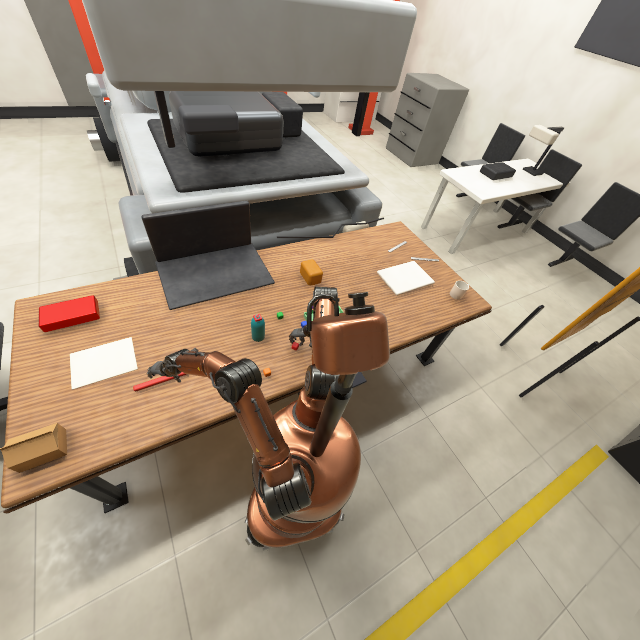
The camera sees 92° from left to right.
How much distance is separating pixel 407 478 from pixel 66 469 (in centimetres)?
182.3

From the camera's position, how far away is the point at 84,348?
1469 mm

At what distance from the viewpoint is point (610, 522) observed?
2019 mm

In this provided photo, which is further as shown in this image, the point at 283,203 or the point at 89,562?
the point at 283,203

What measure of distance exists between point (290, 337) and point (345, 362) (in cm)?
104.7

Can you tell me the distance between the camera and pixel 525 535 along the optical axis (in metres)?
1.902

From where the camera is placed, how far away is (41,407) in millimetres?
1277

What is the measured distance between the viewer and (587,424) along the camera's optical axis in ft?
8.092

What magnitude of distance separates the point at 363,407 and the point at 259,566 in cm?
113.6

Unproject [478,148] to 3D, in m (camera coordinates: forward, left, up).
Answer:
(4.750, -2.456, 2.658)

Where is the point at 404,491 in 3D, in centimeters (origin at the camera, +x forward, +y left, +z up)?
(196.7, -54.2, -110.0)

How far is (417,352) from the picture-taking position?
8.834 ft

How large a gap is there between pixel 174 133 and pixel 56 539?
8.791 ft

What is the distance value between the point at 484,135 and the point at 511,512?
496.6 centimetres

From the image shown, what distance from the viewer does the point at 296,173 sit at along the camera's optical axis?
2201 mm

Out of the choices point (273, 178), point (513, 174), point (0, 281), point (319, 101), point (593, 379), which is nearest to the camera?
point (273, 178)

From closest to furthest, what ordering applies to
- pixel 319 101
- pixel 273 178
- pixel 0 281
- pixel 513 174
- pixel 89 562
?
pixel 89 562 → pixel 273 178 → pixel 0 281 → pixel 513 174 → pixel 319 101

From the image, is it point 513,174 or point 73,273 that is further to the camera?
point 513,174

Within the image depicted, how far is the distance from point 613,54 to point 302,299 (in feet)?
14.302

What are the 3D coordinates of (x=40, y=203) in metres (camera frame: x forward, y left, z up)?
(3.267, 2.978, 1.241)

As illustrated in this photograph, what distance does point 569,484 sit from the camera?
2128 millimetres

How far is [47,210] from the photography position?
3.211 meters
